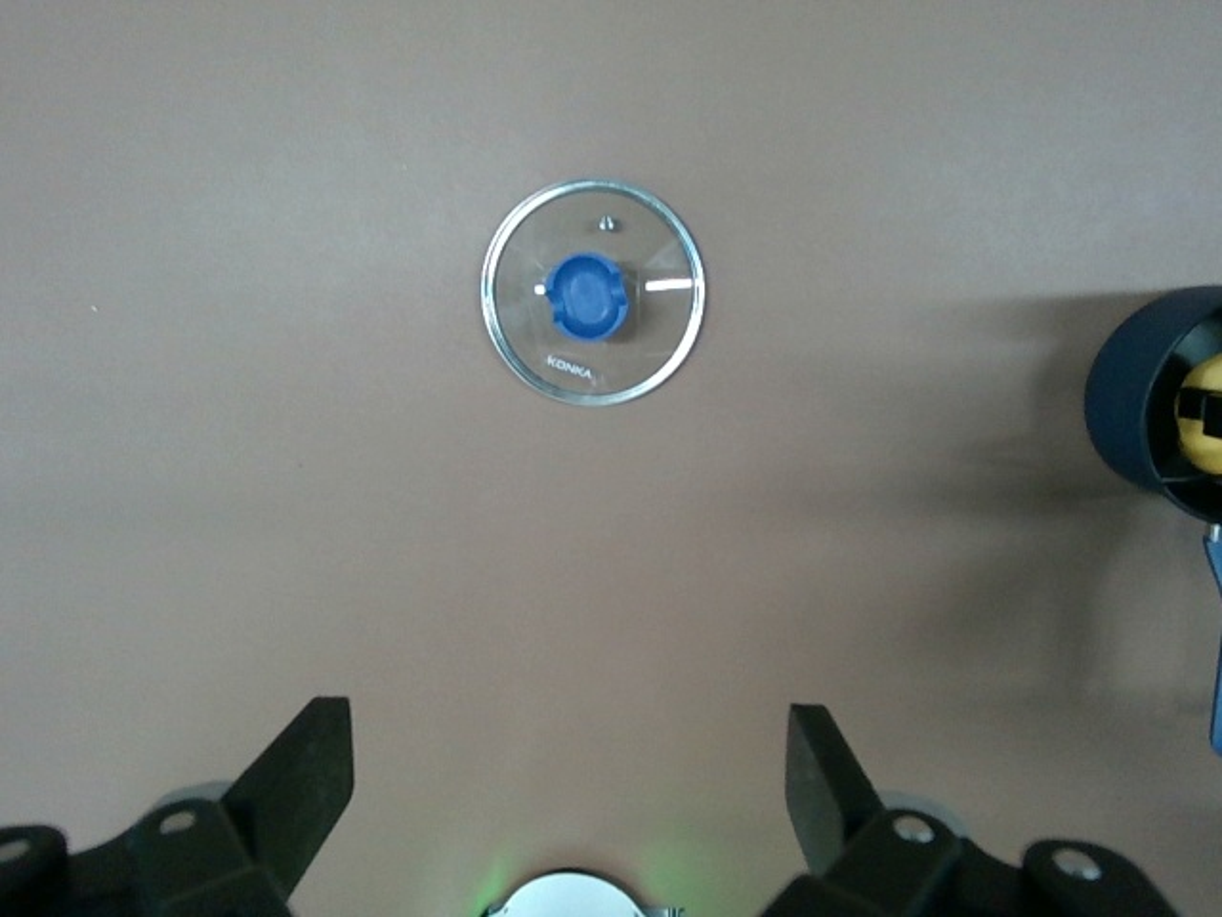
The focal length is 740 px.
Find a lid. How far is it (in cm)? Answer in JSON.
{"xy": [594, 293], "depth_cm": 52.5}
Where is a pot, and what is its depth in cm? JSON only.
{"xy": [1146, 394], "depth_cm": 49.6}
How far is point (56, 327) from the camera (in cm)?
60.5
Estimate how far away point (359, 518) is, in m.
0.63
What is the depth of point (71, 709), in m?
0.69
